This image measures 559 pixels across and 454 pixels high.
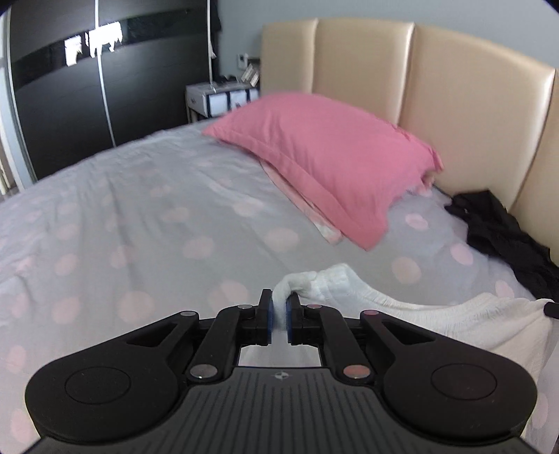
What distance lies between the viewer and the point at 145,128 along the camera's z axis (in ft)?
5.947

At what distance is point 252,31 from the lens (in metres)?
1.370

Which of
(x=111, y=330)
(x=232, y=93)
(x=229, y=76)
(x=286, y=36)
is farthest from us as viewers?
(x=229, y=76)

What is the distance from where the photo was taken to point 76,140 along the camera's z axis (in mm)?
1481

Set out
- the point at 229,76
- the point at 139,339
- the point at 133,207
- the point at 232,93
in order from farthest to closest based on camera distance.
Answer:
the point at 229,76
the point at 232,93
the point at 133,207
the point at 139,339

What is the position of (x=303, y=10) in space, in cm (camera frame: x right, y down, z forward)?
(10.5, -113.5, 96.5)

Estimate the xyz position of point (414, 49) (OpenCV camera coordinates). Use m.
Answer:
(0.415, -0.574, 0.588)

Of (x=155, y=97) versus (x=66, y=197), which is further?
(x=155, y=97)

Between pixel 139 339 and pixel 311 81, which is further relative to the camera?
pixel 311 81

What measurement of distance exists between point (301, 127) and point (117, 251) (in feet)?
1.884

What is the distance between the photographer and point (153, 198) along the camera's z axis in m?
0.669

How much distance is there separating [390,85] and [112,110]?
6.391 ft

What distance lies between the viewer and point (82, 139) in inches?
59.53

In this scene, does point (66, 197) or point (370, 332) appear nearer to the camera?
point (370, 332)

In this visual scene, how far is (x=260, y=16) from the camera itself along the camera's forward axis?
48.57 inches

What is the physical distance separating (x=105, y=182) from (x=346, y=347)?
3.159 feet

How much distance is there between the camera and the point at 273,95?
0.833m

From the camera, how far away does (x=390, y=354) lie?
66 millimetres

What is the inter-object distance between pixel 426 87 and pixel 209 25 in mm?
1917

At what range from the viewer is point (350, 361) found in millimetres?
63

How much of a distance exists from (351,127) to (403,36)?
0.400 m

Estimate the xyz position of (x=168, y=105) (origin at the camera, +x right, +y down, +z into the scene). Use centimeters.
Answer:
(-94.4, -104.7, 182.4)

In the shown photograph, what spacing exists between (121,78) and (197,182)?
159.7cm
